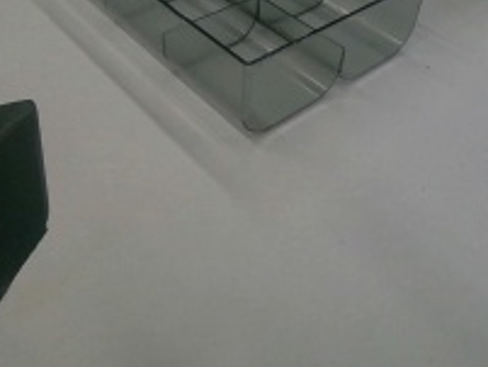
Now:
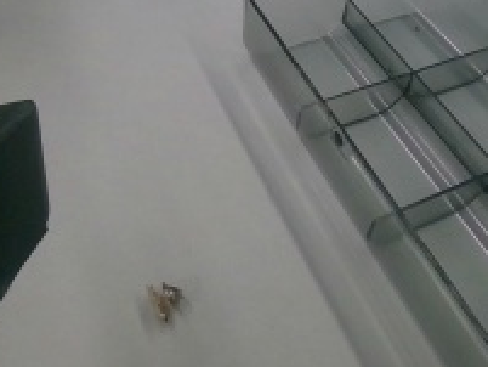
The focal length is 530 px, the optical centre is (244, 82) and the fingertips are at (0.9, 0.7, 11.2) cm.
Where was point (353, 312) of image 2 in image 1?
[164, 110]
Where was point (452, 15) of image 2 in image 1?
out of view
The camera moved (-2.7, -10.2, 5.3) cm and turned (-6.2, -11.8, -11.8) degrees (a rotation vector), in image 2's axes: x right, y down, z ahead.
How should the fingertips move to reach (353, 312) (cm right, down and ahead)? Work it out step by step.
Same point in image 1: (164, 110)
Lens distortion: small
Without the rotation = (164, 110) rotated by (6.2, 11.8, 11.8) degrees = (275, 47)
Parallax in y = 47 - 312 = -265 px
Pixels from centre = 47 - 82 = -35 px
Depth = (focal length * move down - pixels from centre * move ahead) / parallax = (530 * (-10.2) - (-35) * 5.3) / (-265) = (-5406 - (-185.5)) / (-265) = -5220.5 / (-265) = 19.7 cm
Right of the camera = (x - centre x) * depth / focal length = (353 - 244) * 19.7 / 530 = 4.1 cm
Down from the camera = (y - centre y) * depth / focal length = (312 - 82) * 19.7 / 530 = 8.5 cm
Offset = (right, down, depth) - fingertips = (4.1, 8.5, 19.7) - (0.9, 0.7, 11.2) = (3.2, 7.8, 8.5) cm
Would closing now pinch that exact spot? no
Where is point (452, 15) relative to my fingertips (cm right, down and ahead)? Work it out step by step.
Same point in image 1: out of view, so can't triangulate
Depth by eye ~ 30.2 cm
Right of the camera = (x - centre x) * depth / focal length = (452 - 244) * 30.2 / 530 = 11.9 cm
Down from the camera = (y - centre y) * depth / focal length = (15 - 82) * 30.2 / 530 = -3.8 cm
Offset = (right, down, depth) - fingertips = (11.9, -3.8, 30.2) - (0.9, 0.7, 11.2) = (11.0, -4.5, 19.0) cm
Would closing now pinch that exact spot? no
